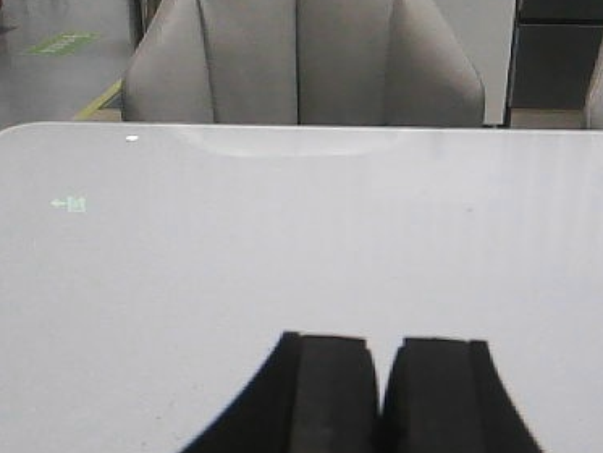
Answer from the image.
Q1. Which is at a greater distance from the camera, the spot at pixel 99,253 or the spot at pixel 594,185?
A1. the spot at pixel 594,185

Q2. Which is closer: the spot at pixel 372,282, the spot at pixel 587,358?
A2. the spot at pixel 587,358

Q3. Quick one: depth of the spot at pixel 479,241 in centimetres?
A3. 61.1 centimetres

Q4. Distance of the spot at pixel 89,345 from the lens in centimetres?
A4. 48.4 centimetres

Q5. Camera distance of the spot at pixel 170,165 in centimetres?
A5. 77.9 centimetres

